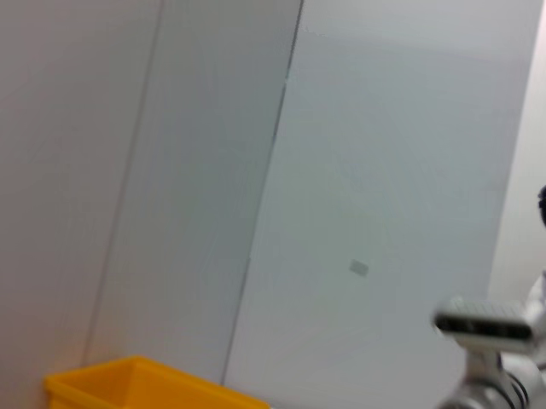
Camera-to-point (386, 354) range? Reply in plain English. The distance between the lens and point (386, 354) is 86.5 centimeters.
Camera-to-point (543, 285) range? Reply in plain English. The distance between the lens and point (543, 285) is 201.1 centimeters.
Camera-to-point (432, 292) range? Reply in plain English. The distance between the lens and point (432, 292) is 85.5 centimeters.
Camera-to-trash can at (137, 383) range? Reply in plain English. The distance between the lens and the trash can at (137, 383) is 61.4 centimeters.
Camera-to-point (43, 327) range? Reply in plain English. The distance between the lens and point (43, 327) is 50.1 centimeters.
